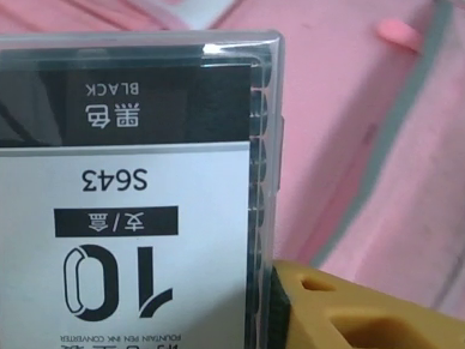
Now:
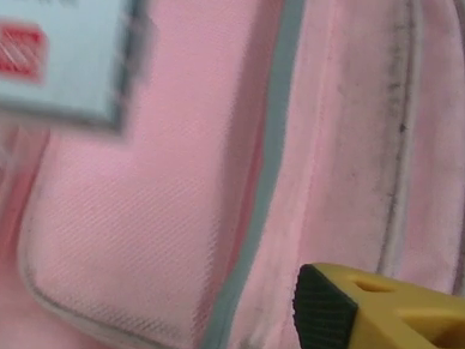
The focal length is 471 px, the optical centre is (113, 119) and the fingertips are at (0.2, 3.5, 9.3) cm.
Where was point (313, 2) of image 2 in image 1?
[435, 80]
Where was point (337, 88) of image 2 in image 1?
[431, 157]
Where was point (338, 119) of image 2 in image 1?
[425, 183]
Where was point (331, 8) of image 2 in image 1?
[446, 90]
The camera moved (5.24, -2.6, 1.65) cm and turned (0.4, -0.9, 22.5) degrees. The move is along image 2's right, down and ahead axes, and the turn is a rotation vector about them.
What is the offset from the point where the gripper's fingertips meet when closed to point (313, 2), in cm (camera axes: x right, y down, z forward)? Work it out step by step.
In image 1: (435, 80)
Lens distortion: small
Without the rotation = (435, 80) rotated by (-0.4, 0.9, -22.5) degrees = (406, -40)
Disparity in x = 406 - 313 = 93 px
Pixels from centre = 406 - 113 = 293 px
Depth = (focal length · move right - pixels from centre · move ahead) / disparity = (471 · 5.24 - 293 · 1.65) / 93 = (2468.04 - 483.45) / 93 = 1984.59 / 93 = 21.3 cm
Right of the camera = (x - centre x) · depth / focal length = (313 - 113) · 21.3 / 471 = 9.0 cm
Down from the camera = (y - centre y) · depth / focal length = (2 - 119) · 21.3 / 471 = -5.3 cm
From the fingertips = (right, down, depth) - fingertips = (9.0, -5.3, 21.3) - (0.2, 3.5, 9.3) = (8.8, -8.8, 12.0) cm
If I closed now, would that point be between the fingertips? no
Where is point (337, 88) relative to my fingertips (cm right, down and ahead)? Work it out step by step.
In image 1: (431, 157)
Lens distortion: small
Without the rotation = (431, 157) rotated by (-0.4, 0.9, -22.5) degrees = (432, 33)
Disparity in x = 432 - 337 = 95 px
Pixels from centre = 432 - 113 = 319 px
Depth = (focal length · move right - pixels from centre · move ahead) / disparity = (471 · 5.24 - 319 · 1.65) / 95 = (2468.04 - 526.35) / 95 = 1941.69 / 95 = 20.4 cm
Right of the camera = (x - centre x) · depth / focal length = (337 - 113) · 20.4 / 471 = 9.7 cm
Down from the camera = (y - centre y) · depth / focal length = (88 - 119) · 20.4 / 471 = -1.3 cm
From the fingertips = (right, down, depth) - fingertips = (9.7, -1.3, 20.4) - (0.2, 3.5, 9.3) = (9.5, -4.8, 11.1) cm
If I closed now, would that point be between the fingertips? no
